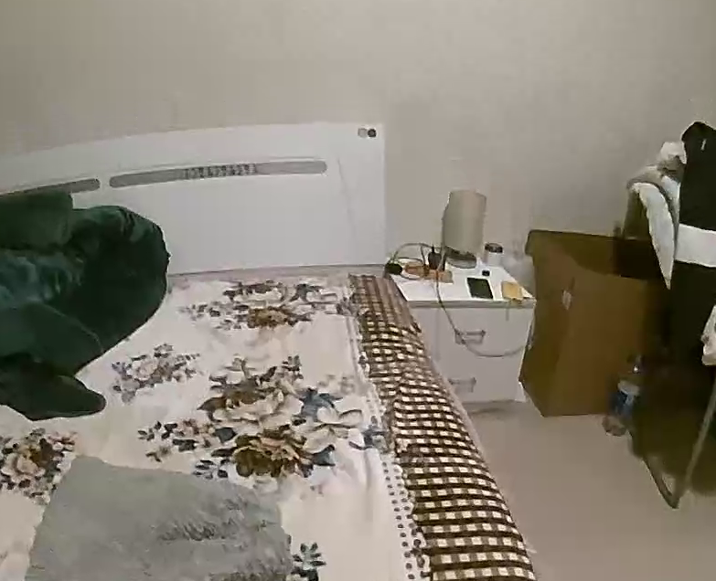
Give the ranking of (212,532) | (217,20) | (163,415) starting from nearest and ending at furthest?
(212,532) < (163,415) < (217,20)

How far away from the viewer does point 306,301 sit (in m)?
1.556

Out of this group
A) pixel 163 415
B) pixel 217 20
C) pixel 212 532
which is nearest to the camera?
pixel 212 532

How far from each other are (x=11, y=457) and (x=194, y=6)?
4.423ft

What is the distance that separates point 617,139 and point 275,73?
120.4cm

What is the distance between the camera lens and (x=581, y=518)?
1.449m

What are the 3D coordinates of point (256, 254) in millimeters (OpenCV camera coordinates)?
(-315, -117, 1775)

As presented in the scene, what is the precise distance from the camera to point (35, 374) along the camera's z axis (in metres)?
1.058

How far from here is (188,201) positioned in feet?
5.529

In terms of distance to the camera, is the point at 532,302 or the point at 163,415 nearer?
the point at 163,415

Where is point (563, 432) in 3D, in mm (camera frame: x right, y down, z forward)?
(716, 443, 1810)

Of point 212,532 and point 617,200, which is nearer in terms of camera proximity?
point 212,532

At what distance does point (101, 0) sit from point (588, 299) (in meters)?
1.716

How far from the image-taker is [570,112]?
1.824 m

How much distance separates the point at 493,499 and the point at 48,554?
66.9 cm

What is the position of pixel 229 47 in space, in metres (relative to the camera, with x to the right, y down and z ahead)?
(-0.342, -0.754, 1.577)

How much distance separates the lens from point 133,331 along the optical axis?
135.4cm

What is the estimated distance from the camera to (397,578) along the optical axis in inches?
27.12

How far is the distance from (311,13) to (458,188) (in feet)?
2.395

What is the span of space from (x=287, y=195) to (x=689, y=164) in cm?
121.7

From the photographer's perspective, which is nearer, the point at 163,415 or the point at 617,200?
the point at 163,415

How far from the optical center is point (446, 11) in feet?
5.378

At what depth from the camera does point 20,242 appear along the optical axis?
4.211ft
